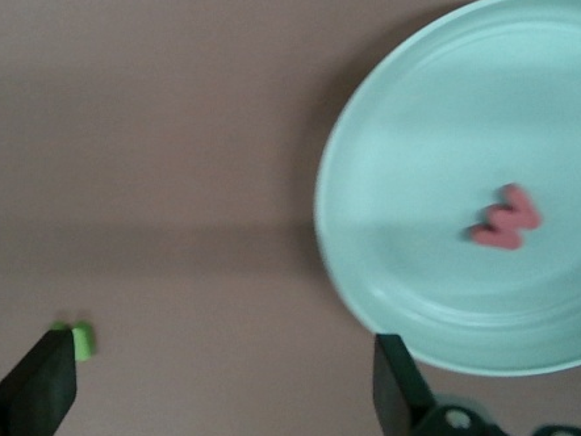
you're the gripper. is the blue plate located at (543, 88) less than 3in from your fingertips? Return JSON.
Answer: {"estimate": false}
